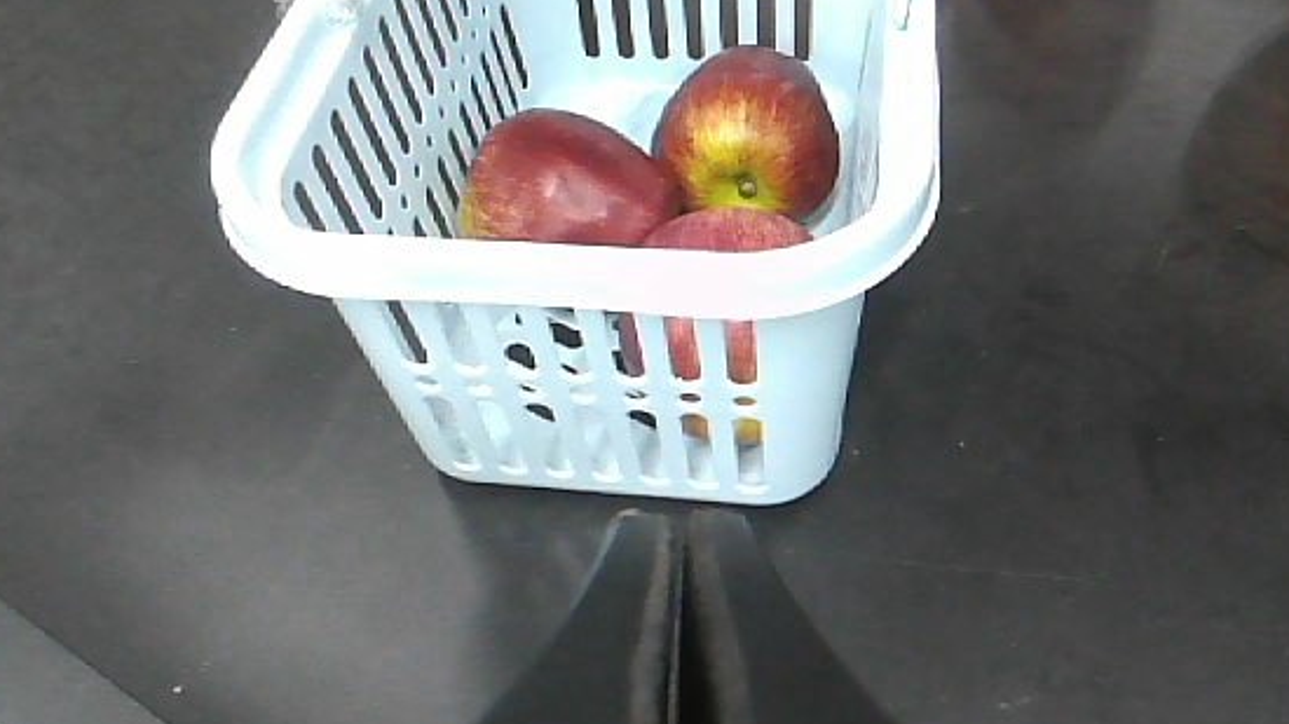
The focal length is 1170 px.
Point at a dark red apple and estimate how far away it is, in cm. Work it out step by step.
Position in the image: (554, 176)
Endpoints: (469, 170), (675, 182)
Apparent size = √((675 - 469)² + (182 - 170)²) = 206 px
Physical size ≈ 7.5 cm
Distance from the camera = focal length × physical size / apparent size = 1170 × 7.5 / 206 = 42.6 cm
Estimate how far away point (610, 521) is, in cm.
41.0
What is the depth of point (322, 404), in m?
0.453
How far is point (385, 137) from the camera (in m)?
0.392
